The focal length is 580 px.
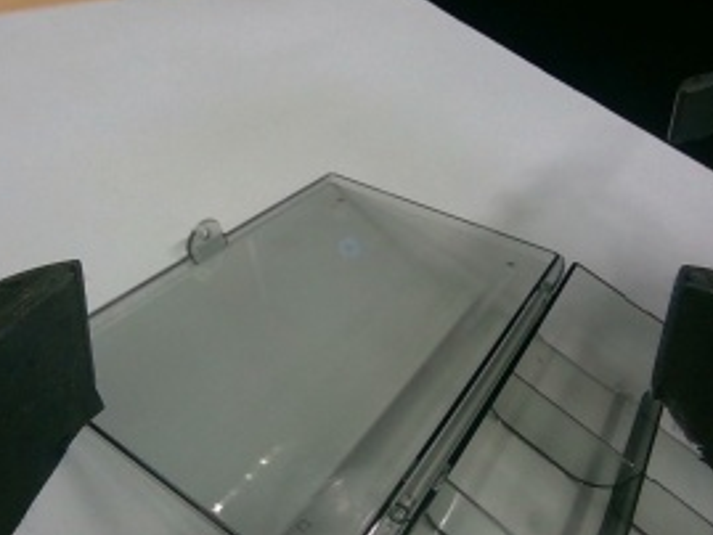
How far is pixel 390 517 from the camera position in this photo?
147mm

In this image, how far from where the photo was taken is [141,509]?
0.551 ft

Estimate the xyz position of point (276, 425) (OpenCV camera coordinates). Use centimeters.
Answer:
(-2.8, 5.6, 20.3)

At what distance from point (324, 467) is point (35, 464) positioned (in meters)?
0.14

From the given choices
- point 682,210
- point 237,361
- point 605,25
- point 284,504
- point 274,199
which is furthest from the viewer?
point 605,25

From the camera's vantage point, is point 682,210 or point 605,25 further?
point 605,25

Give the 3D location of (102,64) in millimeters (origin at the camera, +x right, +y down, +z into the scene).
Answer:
(-143, -114, 311)

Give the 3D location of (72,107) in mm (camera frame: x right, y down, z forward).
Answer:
(-143, -81, 279)

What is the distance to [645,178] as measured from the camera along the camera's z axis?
446 mm

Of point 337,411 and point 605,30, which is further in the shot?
point 605,30

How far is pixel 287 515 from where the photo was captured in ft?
0.60

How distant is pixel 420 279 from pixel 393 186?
0.227 feet

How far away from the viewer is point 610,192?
411 mm

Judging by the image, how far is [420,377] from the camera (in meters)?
0.24

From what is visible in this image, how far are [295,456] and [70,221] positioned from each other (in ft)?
0.44

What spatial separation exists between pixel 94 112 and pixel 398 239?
167mm

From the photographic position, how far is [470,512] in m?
0.21

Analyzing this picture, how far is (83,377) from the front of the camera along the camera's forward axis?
79 millimetres

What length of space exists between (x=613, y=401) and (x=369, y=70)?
272 millimetres

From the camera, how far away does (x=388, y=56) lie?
1.446 feet

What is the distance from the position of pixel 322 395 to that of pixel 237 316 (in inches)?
1.83

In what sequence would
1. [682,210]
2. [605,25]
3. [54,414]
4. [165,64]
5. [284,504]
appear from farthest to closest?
[605,25] → [682,210] → [165,64] → [284,504] → [54,414]

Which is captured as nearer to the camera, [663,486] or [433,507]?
[433,507]
